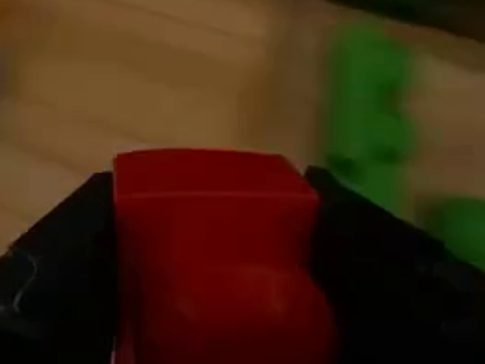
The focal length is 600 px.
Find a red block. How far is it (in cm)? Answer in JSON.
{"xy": [227, 331], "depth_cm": 7.8}
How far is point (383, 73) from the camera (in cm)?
27.7
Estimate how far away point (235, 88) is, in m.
0.317
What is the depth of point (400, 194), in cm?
26.5
